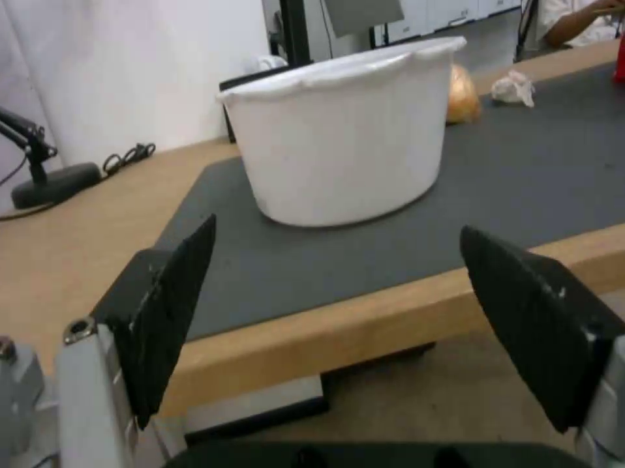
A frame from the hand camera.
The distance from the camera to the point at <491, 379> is 108.2 cm.
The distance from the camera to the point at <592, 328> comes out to 7.3 cm.
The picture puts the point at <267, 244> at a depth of 28.5 cm.
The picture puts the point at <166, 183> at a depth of 52.2 cm.
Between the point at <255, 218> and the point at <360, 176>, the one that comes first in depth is the point at <360, 176>.
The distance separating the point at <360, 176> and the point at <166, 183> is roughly 38.9 cm.
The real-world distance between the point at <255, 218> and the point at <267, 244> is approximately 5.5 cm.
